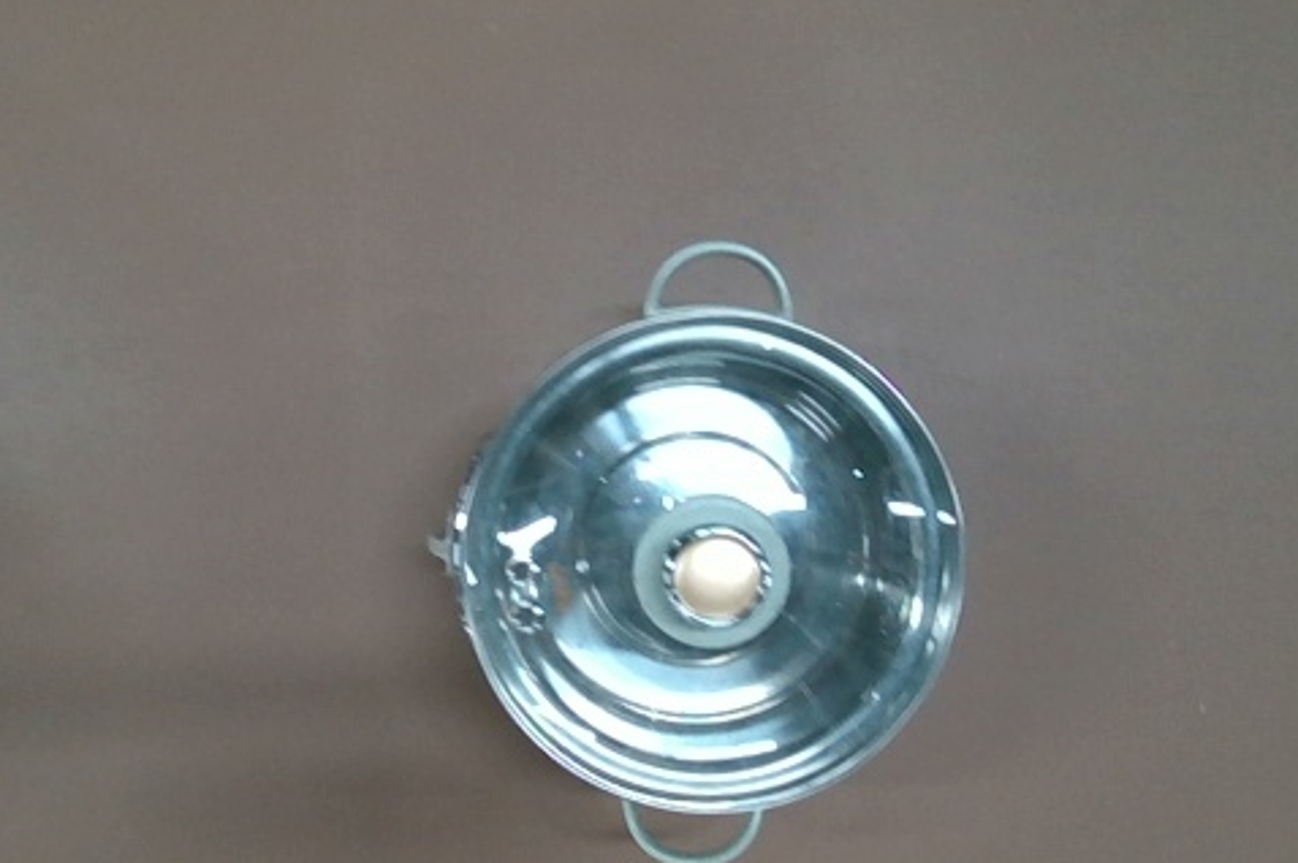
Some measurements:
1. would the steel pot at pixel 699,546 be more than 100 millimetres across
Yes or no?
yes
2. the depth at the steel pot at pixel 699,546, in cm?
45.4
